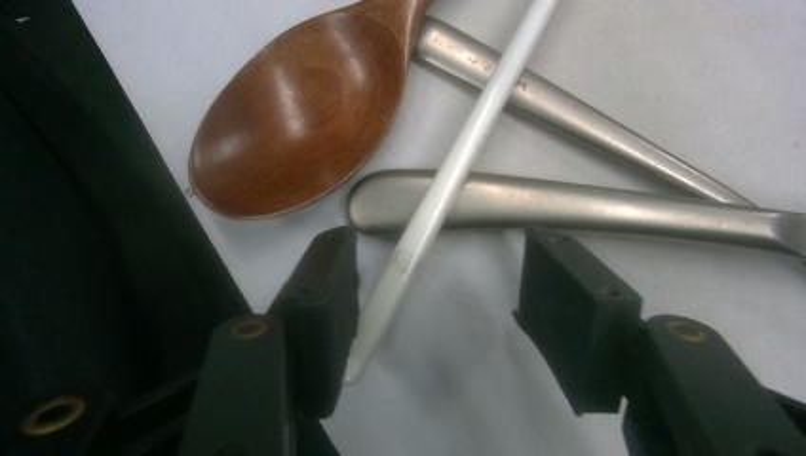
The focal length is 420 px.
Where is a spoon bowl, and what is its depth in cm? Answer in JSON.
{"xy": [295, 114], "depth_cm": 9.9}
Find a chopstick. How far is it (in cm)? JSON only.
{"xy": [466, 143], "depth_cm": 10.7}
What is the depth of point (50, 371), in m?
0.128
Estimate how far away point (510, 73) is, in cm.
11.1
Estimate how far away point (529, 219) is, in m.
0.111
